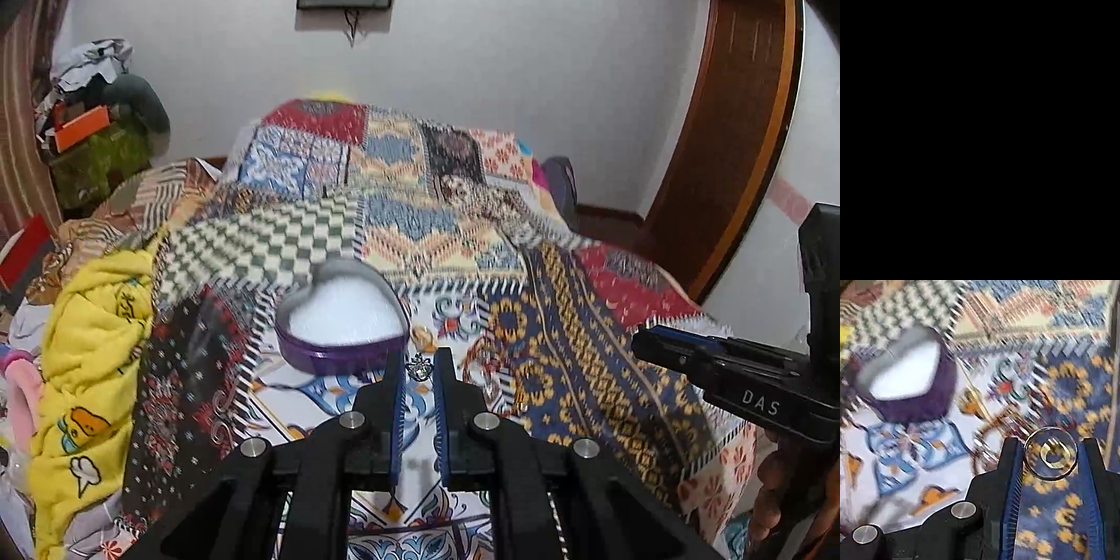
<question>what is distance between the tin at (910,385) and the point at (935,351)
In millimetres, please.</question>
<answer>About 41 mm</answer>
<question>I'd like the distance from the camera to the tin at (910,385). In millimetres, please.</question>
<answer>About 296 mm</answer>
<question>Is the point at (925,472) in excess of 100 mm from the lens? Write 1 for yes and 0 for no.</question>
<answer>1</answer>
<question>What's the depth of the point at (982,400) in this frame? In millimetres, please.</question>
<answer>About 287 mm</answer>
